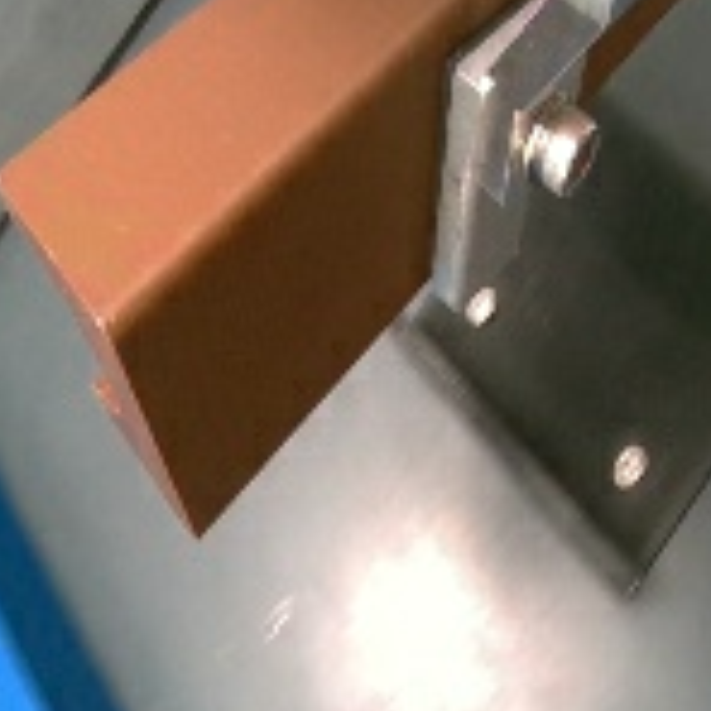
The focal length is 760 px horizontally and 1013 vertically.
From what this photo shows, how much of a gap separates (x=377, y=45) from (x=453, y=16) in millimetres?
14

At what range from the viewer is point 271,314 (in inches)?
4.47

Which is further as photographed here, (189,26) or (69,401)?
(69,401)

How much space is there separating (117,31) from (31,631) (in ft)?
0.769

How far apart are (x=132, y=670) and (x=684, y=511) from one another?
0.795ft

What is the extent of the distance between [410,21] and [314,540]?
238mm

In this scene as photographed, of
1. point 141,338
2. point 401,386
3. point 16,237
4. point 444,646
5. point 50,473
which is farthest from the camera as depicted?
point 16,237

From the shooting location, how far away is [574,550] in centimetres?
29.4

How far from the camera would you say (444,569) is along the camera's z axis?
30.8 cm

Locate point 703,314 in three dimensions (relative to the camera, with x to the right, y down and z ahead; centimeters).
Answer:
(13.1, -1.2, 28.2)

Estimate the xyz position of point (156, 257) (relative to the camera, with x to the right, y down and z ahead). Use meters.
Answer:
(-0.025, -0.009, 0.095)

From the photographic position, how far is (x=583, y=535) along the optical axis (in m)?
0.236

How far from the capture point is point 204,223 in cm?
9.7

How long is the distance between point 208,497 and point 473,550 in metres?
0.199

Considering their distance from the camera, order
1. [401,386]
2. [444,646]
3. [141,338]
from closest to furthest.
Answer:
[141,338]
[444,646]
[401,386]

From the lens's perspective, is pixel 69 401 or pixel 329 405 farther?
pixel 69 401

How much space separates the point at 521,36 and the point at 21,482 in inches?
13.40

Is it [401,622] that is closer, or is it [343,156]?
[343,156]

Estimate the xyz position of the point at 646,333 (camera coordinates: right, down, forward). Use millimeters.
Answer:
(114, -6, 293)

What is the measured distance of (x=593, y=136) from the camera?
0.119m

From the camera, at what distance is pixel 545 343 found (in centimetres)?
30.5

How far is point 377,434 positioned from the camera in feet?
1.074

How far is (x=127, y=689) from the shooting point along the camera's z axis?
342mm
